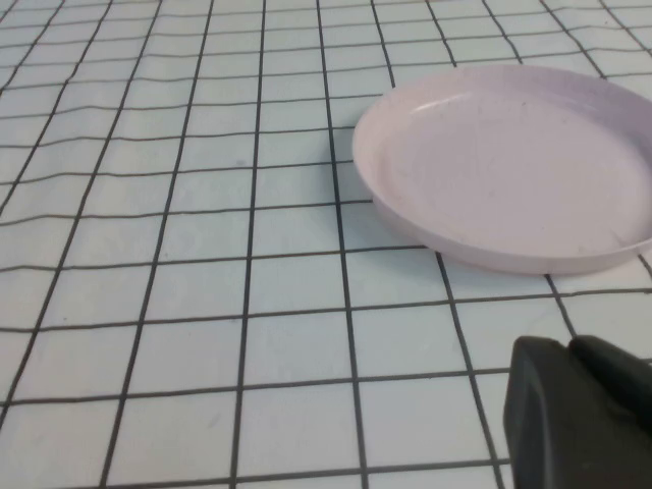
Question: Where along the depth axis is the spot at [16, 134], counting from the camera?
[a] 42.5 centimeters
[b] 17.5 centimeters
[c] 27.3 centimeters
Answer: a

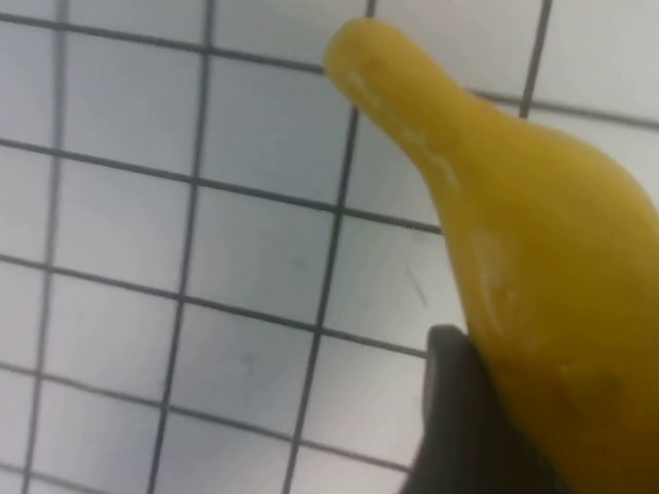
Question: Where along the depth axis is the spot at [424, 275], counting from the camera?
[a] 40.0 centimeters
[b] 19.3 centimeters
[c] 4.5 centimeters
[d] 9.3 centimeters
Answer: b

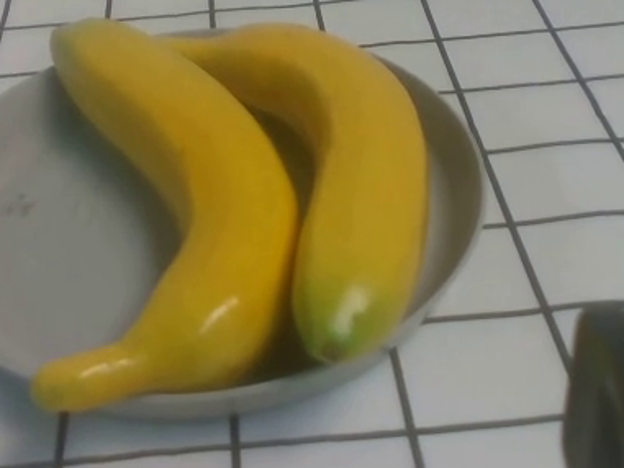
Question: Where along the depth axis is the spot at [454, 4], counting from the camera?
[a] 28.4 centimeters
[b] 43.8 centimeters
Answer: b

